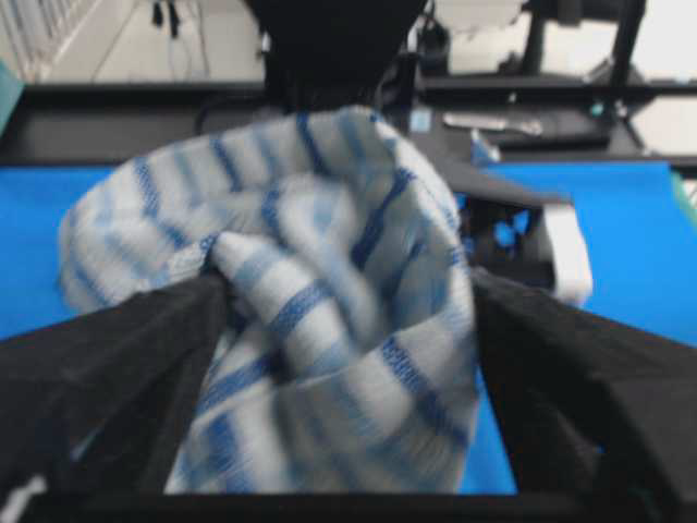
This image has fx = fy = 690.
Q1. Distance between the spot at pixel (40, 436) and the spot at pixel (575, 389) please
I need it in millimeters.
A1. My estimate is 73 mm.

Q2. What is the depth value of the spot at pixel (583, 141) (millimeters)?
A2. Close to 748 mm.

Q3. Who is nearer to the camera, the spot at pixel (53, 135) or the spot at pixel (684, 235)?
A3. The spot at pixel (684, 235).

